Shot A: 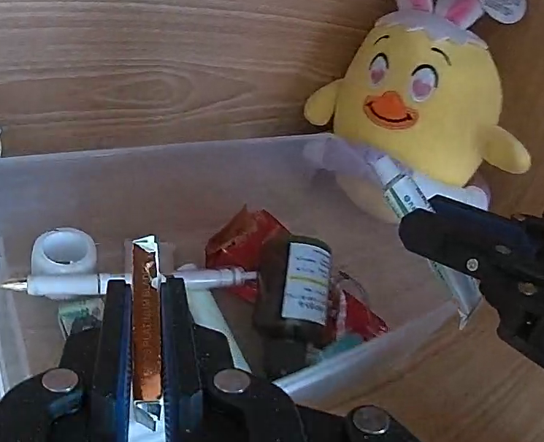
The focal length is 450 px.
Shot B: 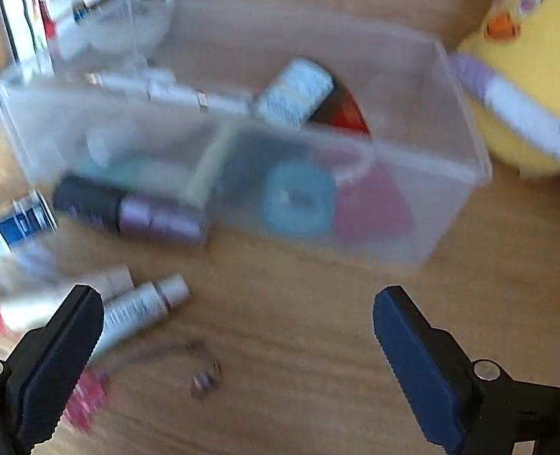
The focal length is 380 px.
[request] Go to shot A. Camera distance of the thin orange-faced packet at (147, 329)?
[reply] It's about 10.4 cm away.
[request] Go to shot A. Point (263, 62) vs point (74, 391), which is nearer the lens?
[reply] point (74, 391)
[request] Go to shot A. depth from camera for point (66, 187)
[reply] Around 23.1 cm.
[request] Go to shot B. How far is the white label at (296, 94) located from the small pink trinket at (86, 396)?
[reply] My estimate is 18.2 cm.
